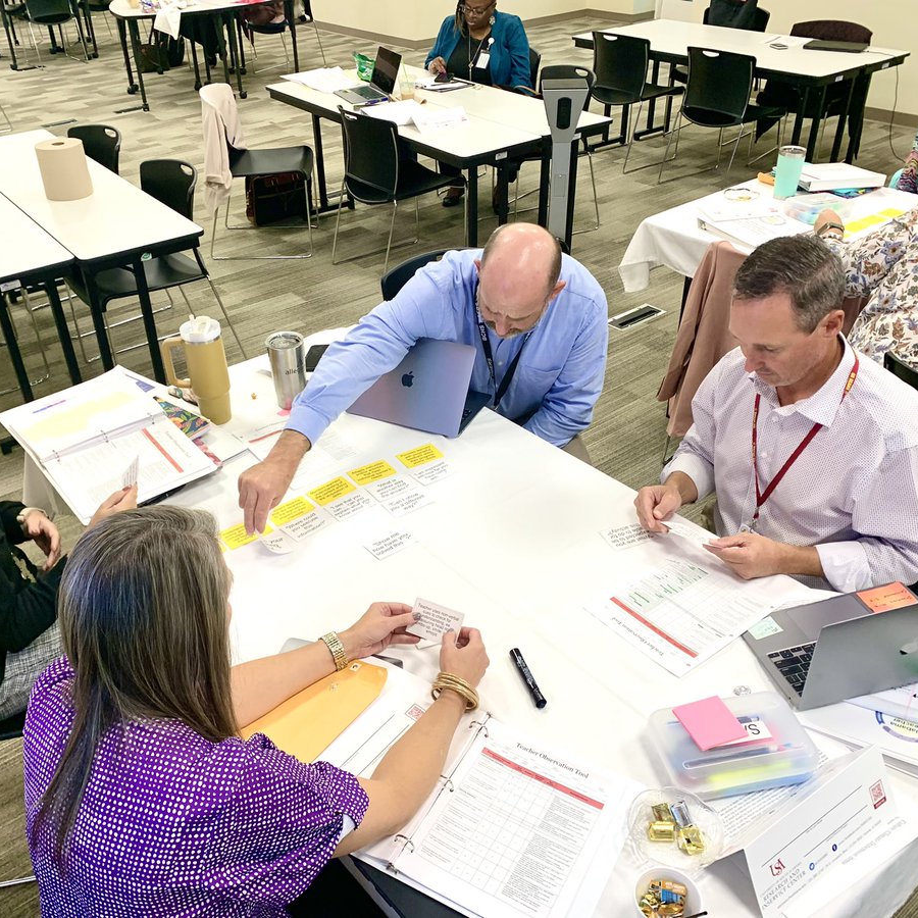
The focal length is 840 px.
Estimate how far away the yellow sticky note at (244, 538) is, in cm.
174.6
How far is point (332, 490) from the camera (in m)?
1.858
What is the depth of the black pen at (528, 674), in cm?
139.5
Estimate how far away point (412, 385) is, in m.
2.023
